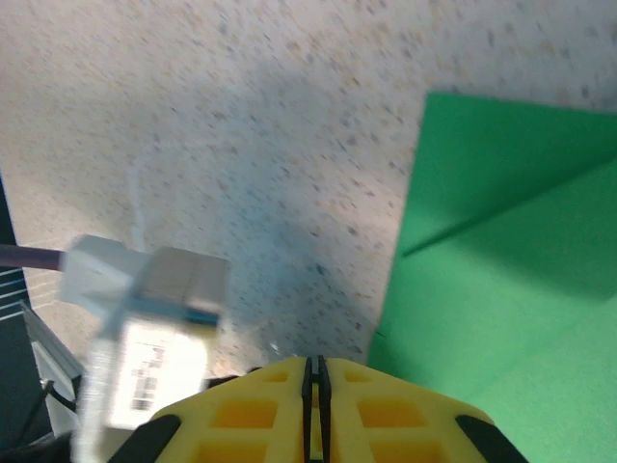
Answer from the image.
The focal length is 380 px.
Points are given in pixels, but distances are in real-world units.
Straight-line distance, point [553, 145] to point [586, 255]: 32 mm.
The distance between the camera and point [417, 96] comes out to 123 mm.
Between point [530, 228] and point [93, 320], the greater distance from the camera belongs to point [93, 320].
